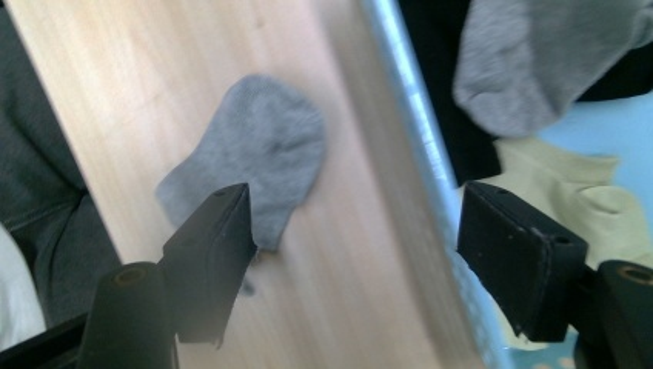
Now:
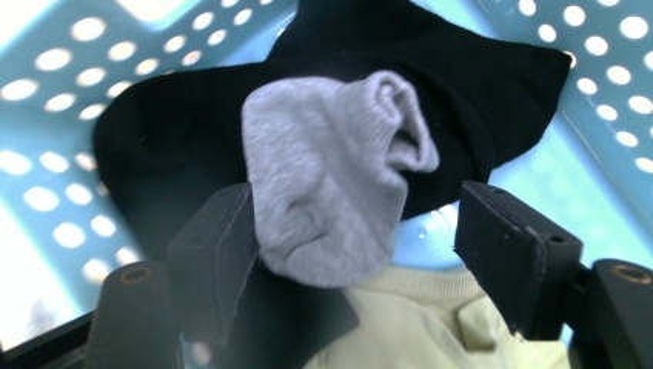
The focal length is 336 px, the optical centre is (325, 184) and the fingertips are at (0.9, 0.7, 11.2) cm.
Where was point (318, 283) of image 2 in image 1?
[488, 126]
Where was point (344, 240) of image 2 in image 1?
[512, 103]
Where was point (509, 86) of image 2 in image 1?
out of view
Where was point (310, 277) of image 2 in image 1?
[483, 120]
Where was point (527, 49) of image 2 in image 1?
out of view
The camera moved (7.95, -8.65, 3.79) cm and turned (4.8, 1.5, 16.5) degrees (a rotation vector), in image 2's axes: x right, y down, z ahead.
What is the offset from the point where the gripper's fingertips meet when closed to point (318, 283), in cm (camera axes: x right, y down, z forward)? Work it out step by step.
In image 1: (488, 126)
Lens distortion: small
Corrected for the turn = (488, 126) rotated by (-4.8, -1.5, -16.5) degrees = (456, 113)
Disparity in y = 113 − 283 = -170 px
Pixels from centre = 113 − 184 = -71 px
Depth = (focal length × move down − pixels from centre × move ahead) ÷ disparity = (336 × (-8.65) − (-71) × 3.79) ÷ (-170) = (-2906.4 − (-269.09)) ÷ (-170) = -2637.31 ÷ (-170) = 15.5 cm
Right of the camera = (x − centre x) × depth ÷ focal length = (318 − 325) × 15.5 ÷ 336 = -0.3 cm
Down from the camera = (y − centre y) × depth ÷ focal length = (283 − 184) × 15.5 ÷ 336 = 4.6 cm
From the fingertips = (right, down, depth) − fingertips = (-0.3, 4.6, 15.5) − (0.9, 0.7, 11.2) = (-1.2, 3.9, 4.3) cm
If I closed now, would that point be between the fingertips? no
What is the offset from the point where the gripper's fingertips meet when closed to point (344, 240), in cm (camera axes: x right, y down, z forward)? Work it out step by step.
In image 1: (512, 103)
Lens distortion: small
Corrected for the turn = (512, 103) rotated by (-4.8, -1.5, -16.5) degrees = (471, 86)
Disparity in y = 86 − 240 = -154 px
Pixels from centre = 86 − 184 = -98 px
Depth = (focal length × move down − pixels from centre × move ahead) ÷ disparity = (336 × (-8.65) − (-98) × 3.79) ÷ (-154) = (-2906.4 − (-371.42)) ÷ (-154) = -2534.98 ÷ (-154) = 16.5 cm
Right of the camera = (x − centre x) × depth ÷ focal length = (344 − 325) × 16.5 ÷ 336 = 0.9 cm
Down from the camera = (y − centre y) × depth ÷ focal length = (240 − 184) × 16.5 ÷ 336 = 2.8 cm
From the fingertips = (right, down, depth) − fingertips = (0.9, 2.8, 16.5) − (0.9, 0.7, 11.2) = (0.0, 2.1, 5.3) cm
If I closed now, would that point be between the fingertips? no
